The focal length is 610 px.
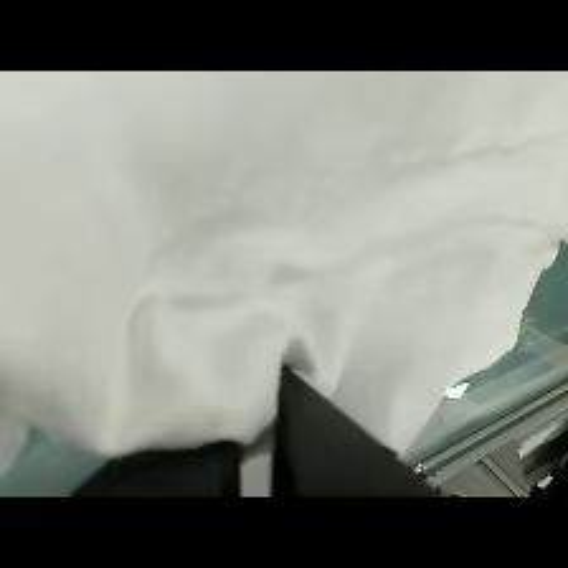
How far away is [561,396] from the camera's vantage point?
0.396 m
